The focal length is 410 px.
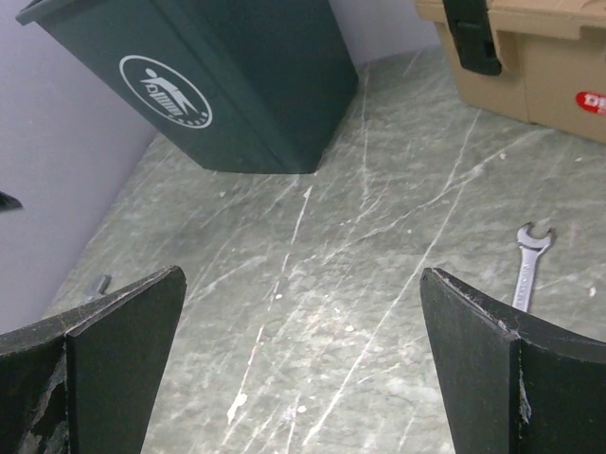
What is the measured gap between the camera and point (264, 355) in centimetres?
47.5

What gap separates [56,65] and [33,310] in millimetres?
474

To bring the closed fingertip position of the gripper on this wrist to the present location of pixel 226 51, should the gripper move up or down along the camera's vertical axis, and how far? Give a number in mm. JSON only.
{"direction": "up", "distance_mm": 209}

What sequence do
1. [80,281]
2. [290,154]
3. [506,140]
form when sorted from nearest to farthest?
[506,140] → [290,154] → [80,281]

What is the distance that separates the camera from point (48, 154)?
0.798 m

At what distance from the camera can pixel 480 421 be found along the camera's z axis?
0.094 meters

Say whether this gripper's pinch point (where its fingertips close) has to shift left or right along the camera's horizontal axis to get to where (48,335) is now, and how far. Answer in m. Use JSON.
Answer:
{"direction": "left", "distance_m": 0.052}

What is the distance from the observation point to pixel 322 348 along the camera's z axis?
1.456 ft

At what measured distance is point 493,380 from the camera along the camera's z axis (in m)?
0.086

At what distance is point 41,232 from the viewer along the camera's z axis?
78.4 cm

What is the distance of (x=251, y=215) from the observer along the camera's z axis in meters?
0.632

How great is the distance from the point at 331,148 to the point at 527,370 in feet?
1.893

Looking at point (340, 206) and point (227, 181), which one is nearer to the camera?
point (340, 206)

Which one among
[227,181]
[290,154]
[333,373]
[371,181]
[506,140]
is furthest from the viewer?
[227,181]

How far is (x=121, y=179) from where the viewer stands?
3.040ft

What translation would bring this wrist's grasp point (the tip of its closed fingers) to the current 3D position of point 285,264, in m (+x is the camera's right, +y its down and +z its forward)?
(-0.022, 0.031, 0.391)

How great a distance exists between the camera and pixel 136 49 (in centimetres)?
48.4

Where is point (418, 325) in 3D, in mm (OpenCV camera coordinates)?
(115, 98, 405)

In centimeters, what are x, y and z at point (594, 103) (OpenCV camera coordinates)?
(27.4, -11.6, 37.2)

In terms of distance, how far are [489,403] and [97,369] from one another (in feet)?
0.290

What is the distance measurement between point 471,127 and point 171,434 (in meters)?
0.519

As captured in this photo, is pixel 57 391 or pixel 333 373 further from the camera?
pixel 333 373

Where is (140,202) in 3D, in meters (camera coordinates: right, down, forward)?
(-0.322, -0.048, 0.826)

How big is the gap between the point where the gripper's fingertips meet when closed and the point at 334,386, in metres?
0.300

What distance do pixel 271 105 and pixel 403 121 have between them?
0.197 metres
